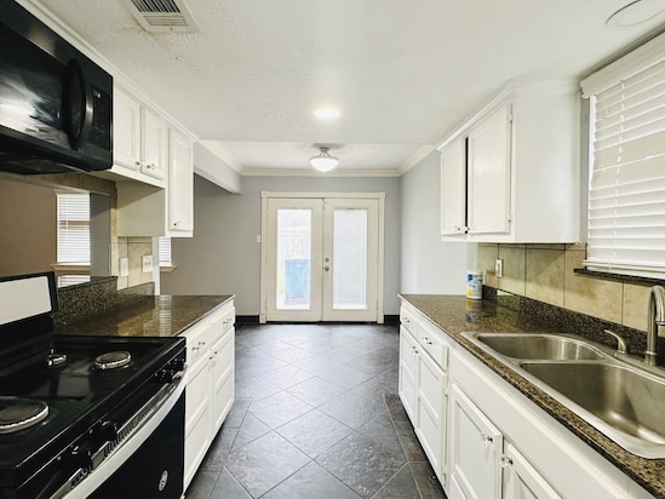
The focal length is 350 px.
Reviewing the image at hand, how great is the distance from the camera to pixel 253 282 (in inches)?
220

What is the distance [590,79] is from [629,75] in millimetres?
176

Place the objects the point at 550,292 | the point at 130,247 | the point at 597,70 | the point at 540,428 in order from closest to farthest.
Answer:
1. the point at 540,428
2. the point at 597,70
3. the point at 550,292
4. the point at 130,247

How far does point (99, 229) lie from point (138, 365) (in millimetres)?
1194

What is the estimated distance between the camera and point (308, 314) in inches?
222

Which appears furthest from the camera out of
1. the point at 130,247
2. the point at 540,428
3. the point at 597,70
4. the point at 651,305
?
the point at 130,247

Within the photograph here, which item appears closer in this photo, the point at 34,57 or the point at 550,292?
the point at 34,57

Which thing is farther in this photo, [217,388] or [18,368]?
[217,388]

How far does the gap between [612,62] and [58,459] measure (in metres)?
2.47

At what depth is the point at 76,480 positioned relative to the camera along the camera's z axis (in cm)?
91

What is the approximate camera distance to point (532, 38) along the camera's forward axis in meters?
1.41

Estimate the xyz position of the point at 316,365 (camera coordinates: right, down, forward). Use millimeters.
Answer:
(-173, 1233, 3806)

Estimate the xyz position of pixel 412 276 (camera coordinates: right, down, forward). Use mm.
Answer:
(1093, 369, 4895)

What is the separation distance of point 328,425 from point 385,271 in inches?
130

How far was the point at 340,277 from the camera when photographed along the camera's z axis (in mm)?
5652

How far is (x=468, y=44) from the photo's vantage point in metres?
1.46

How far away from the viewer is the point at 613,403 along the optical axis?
137cm

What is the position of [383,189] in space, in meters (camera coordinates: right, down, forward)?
(0.80, -0.95, 5.59)

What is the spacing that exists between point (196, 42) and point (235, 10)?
0.30m

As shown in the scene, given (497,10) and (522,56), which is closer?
(497,10)

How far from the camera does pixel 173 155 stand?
7.98 ft

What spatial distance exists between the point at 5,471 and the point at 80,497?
25 cm

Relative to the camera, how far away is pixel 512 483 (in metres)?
1.20
